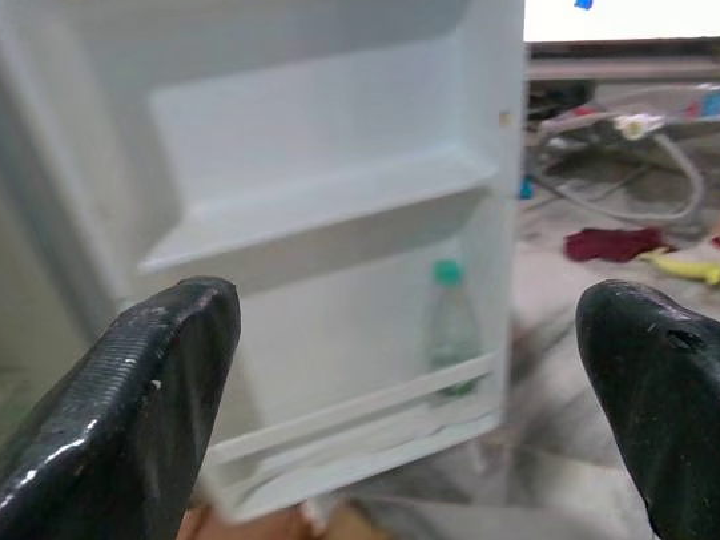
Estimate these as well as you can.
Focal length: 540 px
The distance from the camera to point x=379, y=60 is 46.1 centimeters.
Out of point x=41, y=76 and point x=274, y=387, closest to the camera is point x=41, y=76.
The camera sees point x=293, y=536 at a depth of 75.2 centimeters.
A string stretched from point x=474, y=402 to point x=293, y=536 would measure 33.8 centimeters.
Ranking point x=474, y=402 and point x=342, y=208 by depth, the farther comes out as point x=474, y=402.
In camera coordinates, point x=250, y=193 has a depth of 48.5 centimeters.
